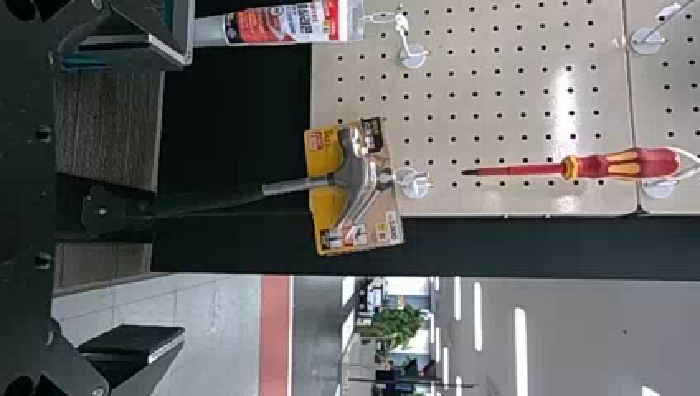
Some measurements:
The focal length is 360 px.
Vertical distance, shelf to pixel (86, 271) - 0.0 cm
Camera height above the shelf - 38.4 cm
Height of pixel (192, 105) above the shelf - 6.0 cm
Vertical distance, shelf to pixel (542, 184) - 54.7 cm
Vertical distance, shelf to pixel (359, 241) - 33.4 cm
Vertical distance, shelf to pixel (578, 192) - 58.8 cm
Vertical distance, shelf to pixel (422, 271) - 40.2 cm
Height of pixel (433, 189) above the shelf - 41.5 cm
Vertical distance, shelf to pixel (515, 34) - 52.3 cm
